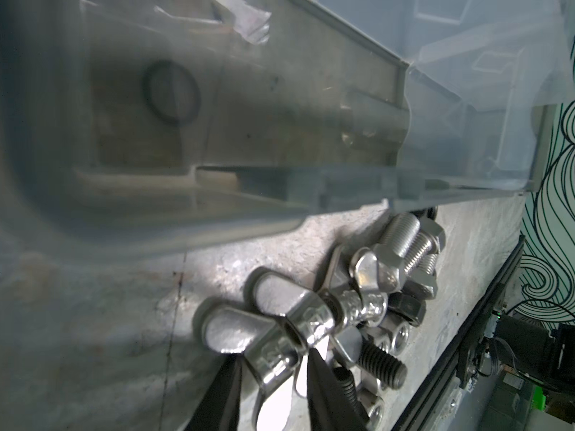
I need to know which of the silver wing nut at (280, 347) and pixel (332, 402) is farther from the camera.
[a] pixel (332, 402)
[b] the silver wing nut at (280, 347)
b
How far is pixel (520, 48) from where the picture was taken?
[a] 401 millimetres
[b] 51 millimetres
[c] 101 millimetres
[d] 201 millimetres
c
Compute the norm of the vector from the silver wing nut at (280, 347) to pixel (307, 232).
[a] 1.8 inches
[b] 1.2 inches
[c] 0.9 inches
a
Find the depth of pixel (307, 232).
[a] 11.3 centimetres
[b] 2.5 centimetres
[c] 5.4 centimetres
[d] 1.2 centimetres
a
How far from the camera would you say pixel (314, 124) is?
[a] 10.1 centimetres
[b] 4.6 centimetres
a
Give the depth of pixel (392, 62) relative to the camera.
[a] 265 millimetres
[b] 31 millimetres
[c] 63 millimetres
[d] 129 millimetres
d
